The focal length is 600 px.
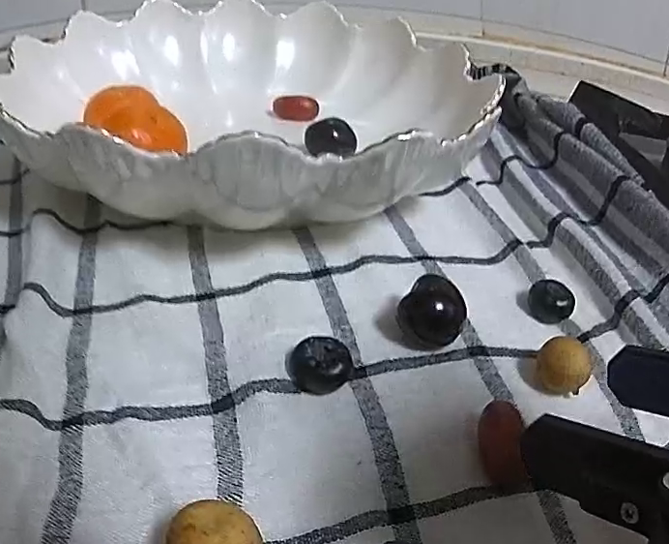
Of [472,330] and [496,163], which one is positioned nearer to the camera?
[472,330]

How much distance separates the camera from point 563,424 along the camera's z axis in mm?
134

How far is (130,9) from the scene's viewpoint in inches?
16.67

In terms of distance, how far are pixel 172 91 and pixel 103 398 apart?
0.266 meters

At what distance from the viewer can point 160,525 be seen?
156 mm

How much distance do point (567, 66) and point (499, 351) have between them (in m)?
0.420

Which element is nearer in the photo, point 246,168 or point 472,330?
point 246,168

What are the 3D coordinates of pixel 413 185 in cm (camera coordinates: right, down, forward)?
(3.7, -4.0, 27.2)

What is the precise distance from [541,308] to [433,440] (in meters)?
0.095

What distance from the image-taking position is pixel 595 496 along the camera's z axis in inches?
4.70

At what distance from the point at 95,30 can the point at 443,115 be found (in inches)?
9.31

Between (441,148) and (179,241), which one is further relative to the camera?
(179,241)

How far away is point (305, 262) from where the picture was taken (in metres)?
0.270

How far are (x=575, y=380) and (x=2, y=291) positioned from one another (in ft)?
0.796

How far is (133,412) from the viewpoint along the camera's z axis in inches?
7.40

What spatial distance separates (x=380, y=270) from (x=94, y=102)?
0.602 ft

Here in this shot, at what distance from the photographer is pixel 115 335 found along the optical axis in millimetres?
217

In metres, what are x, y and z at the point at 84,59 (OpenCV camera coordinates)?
(-0.155, -0.148, 0.355)

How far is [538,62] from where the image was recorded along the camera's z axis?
530mm

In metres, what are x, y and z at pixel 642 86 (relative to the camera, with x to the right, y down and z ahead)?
(0.345, -0.214, 0.571)

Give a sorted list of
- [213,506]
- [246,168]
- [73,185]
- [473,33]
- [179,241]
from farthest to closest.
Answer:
[473,33] → [179,241] → [73,185] → [246,168] → [213,506]

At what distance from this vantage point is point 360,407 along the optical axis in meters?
0.205

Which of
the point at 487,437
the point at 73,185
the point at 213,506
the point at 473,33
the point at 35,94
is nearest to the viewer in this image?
the point at 213,506
